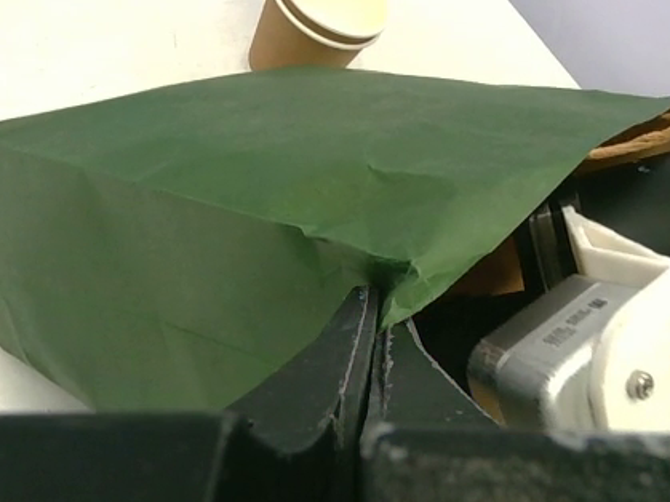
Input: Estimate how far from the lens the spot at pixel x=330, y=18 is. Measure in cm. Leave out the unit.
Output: 41.9
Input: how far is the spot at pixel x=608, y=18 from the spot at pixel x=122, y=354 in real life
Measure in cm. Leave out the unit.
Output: 70.8
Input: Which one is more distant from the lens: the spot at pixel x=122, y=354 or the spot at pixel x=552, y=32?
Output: spot at pixel x=552, y=32
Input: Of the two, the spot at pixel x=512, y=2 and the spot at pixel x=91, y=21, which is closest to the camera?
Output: spot at pixel x=91, y=21
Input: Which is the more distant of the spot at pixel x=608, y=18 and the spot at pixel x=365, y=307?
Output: spot at pixel x=608, y=18
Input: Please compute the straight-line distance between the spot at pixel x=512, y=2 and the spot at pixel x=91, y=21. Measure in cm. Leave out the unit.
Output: 54.9
